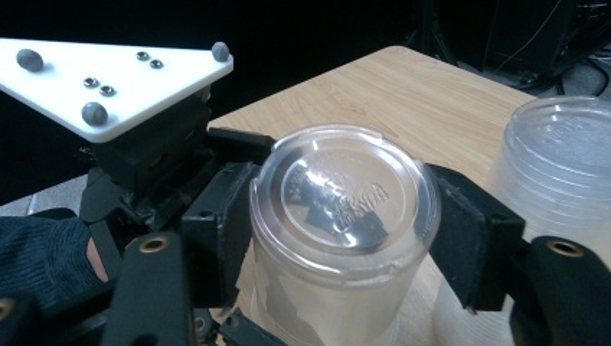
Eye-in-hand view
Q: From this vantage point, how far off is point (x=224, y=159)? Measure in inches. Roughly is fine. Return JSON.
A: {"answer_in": 7}
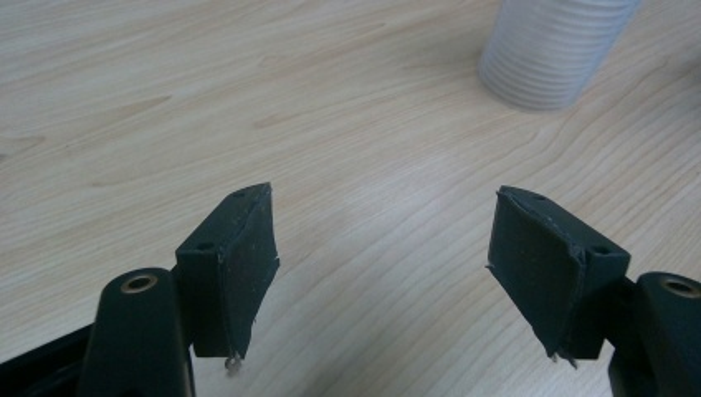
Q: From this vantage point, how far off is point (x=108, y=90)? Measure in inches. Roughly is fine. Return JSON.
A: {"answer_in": 9}
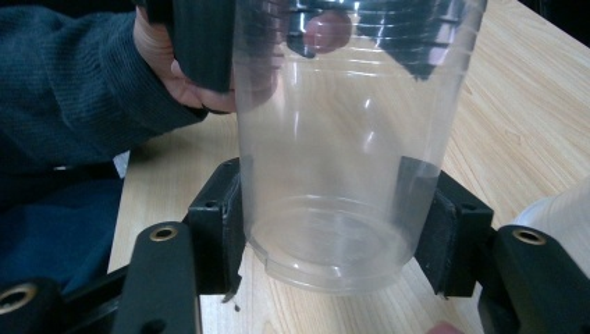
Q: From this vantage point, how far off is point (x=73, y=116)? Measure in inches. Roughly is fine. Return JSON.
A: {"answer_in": 9}
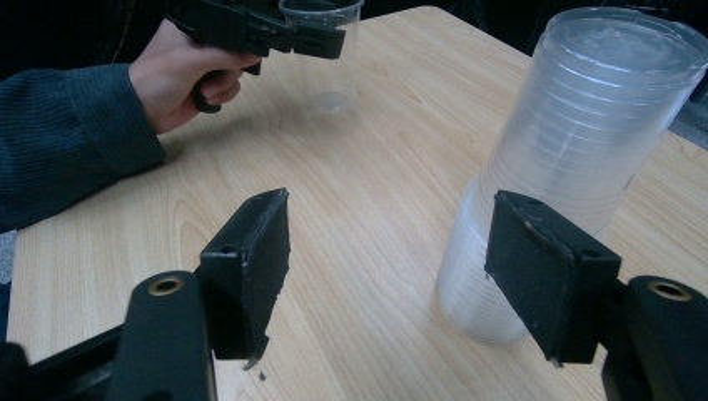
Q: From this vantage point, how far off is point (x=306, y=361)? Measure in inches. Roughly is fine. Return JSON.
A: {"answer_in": 9}
